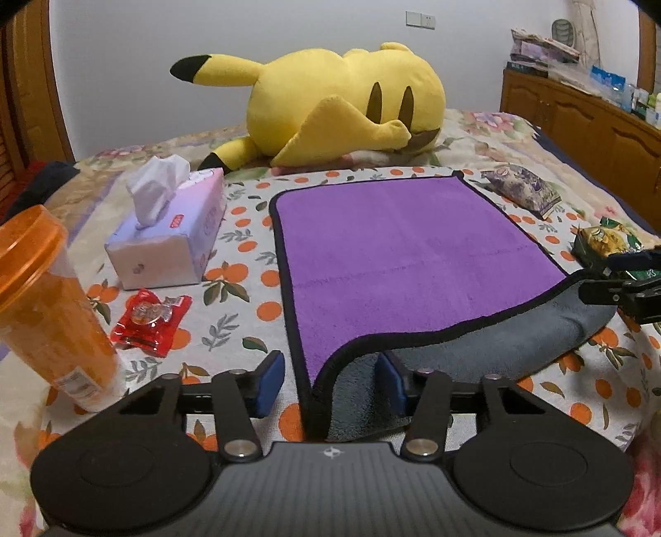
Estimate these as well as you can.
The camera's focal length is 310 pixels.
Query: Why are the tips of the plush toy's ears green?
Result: The visible ear tips of the plush toy are black, not green.
Query: Please determine how far apart the tissue box @ 169,236 and the red packet @ 151,316 are. No need to be exact.
Result: 7cm
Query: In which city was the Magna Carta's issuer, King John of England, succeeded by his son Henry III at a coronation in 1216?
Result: Henry III was first crowned in Gloucester in 1216.
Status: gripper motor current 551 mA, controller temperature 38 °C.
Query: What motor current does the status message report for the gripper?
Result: The reported gripper motor current is 551 mA.
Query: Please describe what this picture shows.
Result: A black two-part gripper extends over a bed with a patterned cover, on which a purple cloth with a folded grey edge lies in front of a large yellow plush toy, with a tissue box and packets nearby.
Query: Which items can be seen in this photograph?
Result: The photograph shows a yellow plush toy, a purple and grey cloth, a tissue box, an orange-lidded container, several small packets, a wooden cabinet and a black gripper.
